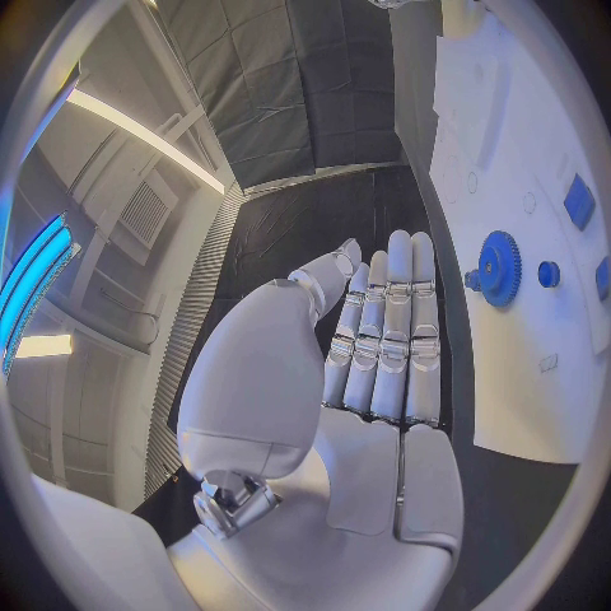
The camera is separated from point (227, 275) by 108.5 cm.
Point (196, 231) sits 153.4 cm from the camera.
The picture puts point (169, 203) at a depth of 144.4 cm.
In the depth comparison of point (446, 397) and point (451, 256), the closer one is point (451, 256).
From point (171, 236) to point (446, 397) it is 259.7 cm.
Point (171, 236) is at a depth of 163.0 cm.
